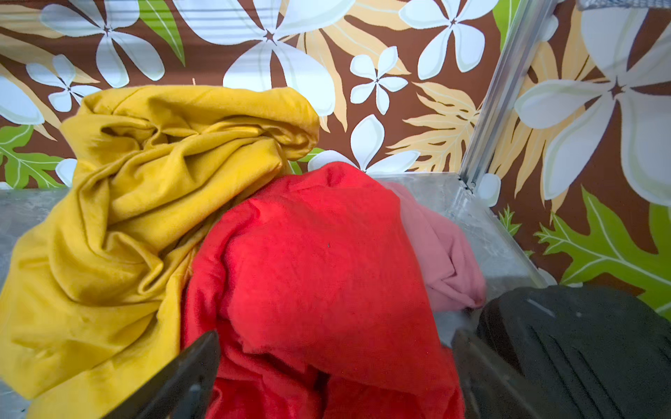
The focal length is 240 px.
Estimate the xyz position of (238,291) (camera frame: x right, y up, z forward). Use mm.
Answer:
(-61, -49, 148)

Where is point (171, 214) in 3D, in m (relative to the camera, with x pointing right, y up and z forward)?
(-0.107, -0.004, 0.154)

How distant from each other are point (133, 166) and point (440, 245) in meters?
0.286

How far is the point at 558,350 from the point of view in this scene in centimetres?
17.4

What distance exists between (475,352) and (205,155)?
0.196 meters

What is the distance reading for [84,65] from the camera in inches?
14.34

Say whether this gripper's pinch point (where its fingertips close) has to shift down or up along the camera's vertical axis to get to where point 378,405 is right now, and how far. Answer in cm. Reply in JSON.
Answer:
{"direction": "down", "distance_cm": 8.1}

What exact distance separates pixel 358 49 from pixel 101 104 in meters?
0.324

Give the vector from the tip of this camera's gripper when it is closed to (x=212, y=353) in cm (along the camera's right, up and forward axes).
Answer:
(-4.7, -0.2, -0.3)

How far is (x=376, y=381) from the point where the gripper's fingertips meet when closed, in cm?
8.6

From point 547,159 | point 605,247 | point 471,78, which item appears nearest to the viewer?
point 605,247

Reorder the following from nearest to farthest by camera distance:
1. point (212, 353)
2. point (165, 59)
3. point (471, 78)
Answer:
point (212, 353) < point (165, 59) < point (471, 78)

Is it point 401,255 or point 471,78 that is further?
point 471,78

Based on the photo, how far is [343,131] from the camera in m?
0.443

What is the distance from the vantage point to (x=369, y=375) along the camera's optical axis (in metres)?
0.152

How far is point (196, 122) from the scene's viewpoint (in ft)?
0.642

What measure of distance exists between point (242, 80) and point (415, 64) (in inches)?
11.06

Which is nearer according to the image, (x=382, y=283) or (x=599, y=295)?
(x=382, y=283)

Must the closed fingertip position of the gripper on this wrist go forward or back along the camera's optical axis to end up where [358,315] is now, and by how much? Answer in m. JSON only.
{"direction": "forward", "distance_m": 0.064}

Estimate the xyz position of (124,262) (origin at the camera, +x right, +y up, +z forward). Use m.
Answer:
(-0.118, -0.028, 0.132)

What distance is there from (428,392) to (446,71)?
420mm

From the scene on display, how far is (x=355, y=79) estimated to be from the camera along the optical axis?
1.283ft

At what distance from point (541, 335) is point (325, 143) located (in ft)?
1.276

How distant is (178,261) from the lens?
0.514 feet

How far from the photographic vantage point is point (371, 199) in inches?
8.86

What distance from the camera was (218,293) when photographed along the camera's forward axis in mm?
153
